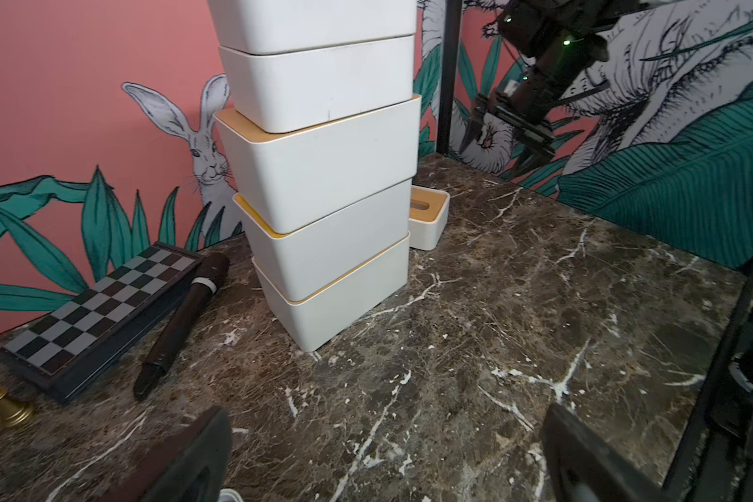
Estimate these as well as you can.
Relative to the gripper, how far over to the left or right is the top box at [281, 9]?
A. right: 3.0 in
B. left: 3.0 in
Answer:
B. left: 3.0 in
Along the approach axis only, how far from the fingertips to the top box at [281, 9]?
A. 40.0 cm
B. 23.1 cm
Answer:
B. 23.1 cm
